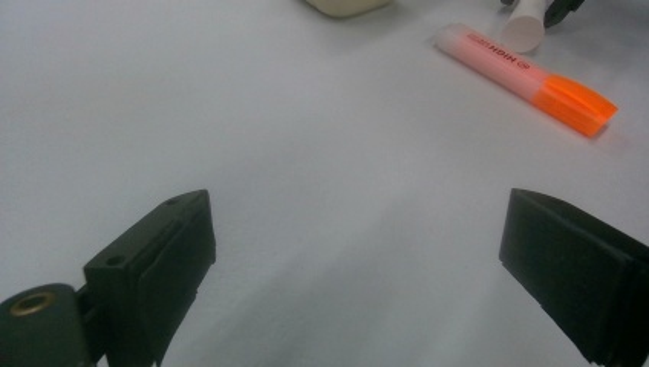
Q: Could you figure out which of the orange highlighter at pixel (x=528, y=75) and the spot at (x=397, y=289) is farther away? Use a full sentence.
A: Of the orange highlighter at pixel (x=528, y=75) and the spot at (x=397, y=289), the one farther from the camera is the orange highlighter at pixel (x=528, y=75).
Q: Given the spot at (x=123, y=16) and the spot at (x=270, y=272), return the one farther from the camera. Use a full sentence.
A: Of the pair the spot at (x=123, y=16) and the spot at (x=270, y=272), the one farther out is the spot at (x=123, y=16).
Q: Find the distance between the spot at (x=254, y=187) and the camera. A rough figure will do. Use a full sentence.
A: Measured from the camera, the spot at (x=254, y=187) is 0.16 metres away.
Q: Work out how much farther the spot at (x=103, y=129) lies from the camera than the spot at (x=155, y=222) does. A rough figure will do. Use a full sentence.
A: The offset in depth of the spot at (x=103, y=129) relative to the spot at (x=155, y=222) is 0.11 metres.
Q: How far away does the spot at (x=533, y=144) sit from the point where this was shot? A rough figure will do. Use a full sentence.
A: The camera's distance to the spot at (x=533, y=144) comes out to 0.19 metres.
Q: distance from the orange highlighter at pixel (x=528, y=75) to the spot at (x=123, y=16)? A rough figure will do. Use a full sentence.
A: distance from the orange highlighter at pixel (x=528, y=75) to the spot at (x=123, y=16) is roughly 0.29 metres
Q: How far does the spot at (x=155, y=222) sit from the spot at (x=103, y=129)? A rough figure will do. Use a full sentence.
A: The distance of the spot at (x=103, y=129) from the spot at (x=155, y=222) is about 0.14 metres.
